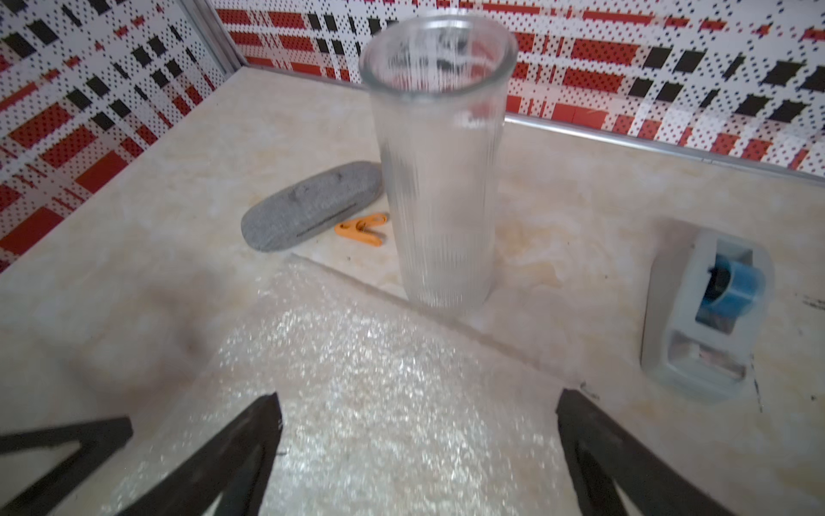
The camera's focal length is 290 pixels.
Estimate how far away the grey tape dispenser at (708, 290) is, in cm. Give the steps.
True span ≈ 12.1 cm
Edge pixels: (678, 389), (726, 234)
Apparent span = √((726 - 678)² + (389 - 234)²) = 162 px
Distance = focal length × true span / apparent span = 290 × 12.1 / 162 = 21.7 cm
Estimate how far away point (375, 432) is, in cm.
23.2
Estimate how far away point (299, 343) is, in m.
0.276
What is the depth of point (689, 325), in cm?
21.6
